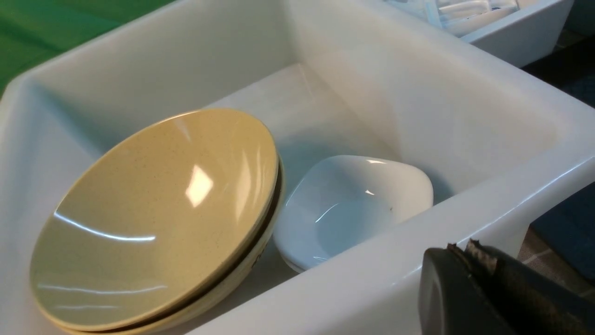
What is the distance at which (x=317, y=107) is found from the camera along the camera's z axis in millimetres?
587

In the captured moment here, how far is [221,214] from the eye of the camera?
0.449m

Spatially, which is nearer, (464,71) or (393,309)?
(393,309)

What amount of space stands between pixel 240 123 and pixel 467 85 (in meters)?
0.217

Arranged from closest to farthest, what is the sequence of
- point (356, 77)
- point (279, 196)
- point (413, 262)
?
point (413, 262), point (279, 196), point (356, 77)

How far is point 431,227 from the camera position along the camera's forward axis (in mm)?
212

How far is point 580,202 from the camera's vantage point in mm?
353

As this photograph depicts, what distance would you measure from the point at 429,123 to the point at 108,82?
43.8 cm

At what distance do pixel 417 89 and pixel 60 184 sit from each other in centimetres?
39.8

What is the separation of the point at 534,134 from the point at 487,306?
201 millimetres

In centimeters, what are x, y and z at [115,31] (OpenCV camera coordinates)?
(-23.8, -18.2, 54.6)

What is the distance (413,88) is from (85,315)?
0.326 meters

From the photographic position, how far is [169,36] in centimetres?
57.1

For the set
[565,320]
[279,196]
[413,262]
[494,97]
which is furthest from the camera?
[279,196]

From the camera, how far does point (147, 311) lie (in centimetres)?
29.1

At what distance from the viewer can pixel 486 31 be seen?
17.67 inches

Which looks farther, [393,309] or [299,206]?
[299,206]

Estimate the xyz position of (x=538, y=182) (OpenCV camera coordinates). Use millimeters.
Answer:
(121, 5, 214)

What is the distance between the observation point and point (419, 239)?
0.210 m

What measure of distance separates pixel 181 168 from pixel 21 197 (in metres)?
0.149

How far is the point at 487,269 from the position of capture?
0.101m

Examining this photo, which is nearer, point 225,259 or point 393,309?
point 393,309

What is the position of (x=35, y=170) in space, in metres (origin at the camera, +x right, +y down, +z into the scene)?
(-0.280, -0.003, 0.446)
